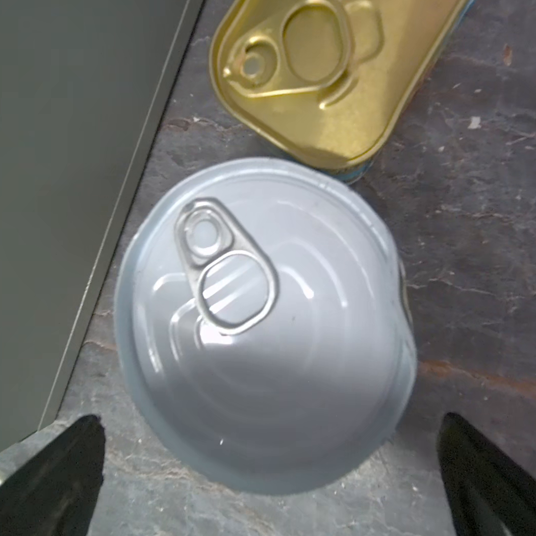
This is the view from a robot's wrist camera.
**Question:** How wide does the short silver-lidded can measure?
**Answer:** Best guess: 72 millimetres.

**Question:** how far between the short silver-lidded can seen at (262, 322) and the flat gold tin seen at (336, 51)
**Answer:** That's roughly 69 millimetres.

